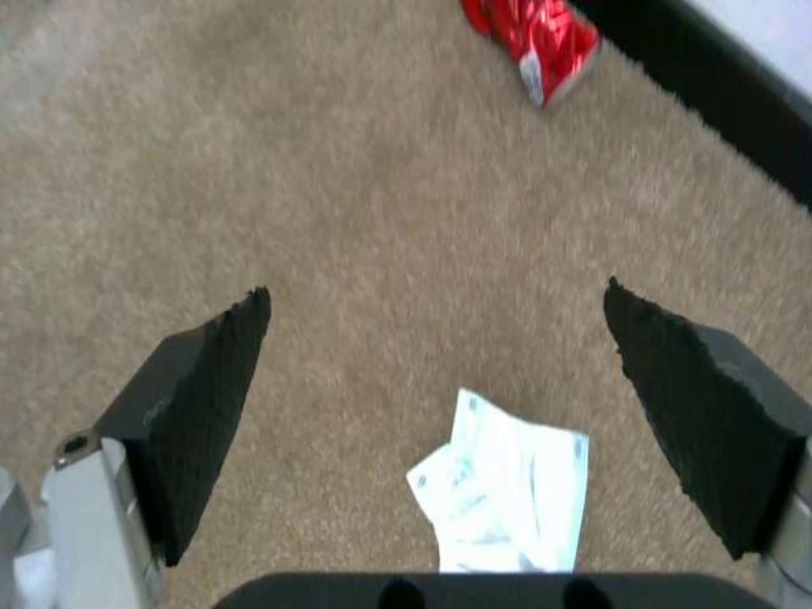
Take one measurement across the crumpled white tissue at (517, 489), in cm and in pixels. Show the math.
True span ~ 11.0 cm
Edges: (407, 473), (584, 500)
Span in the image = sqrt((584 - 407)**2 + (500 - 473)**2) = 179 px
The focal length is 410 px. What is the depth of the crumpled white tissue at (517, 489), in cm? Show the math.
Distance from the camera = focal length * true span / span in the image = 410 * 11.0 / 179 = 25.2 cm
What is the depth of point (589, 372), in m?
0.293
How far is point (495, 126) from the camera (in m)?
0.343
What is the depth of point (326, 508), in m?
0.285
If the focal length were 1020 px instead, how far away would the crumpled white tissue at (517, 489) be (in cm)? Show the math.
Distance from the camera = focal length * true span / span in the image = 1020 * 11.0 / 179 = 62.7 cm
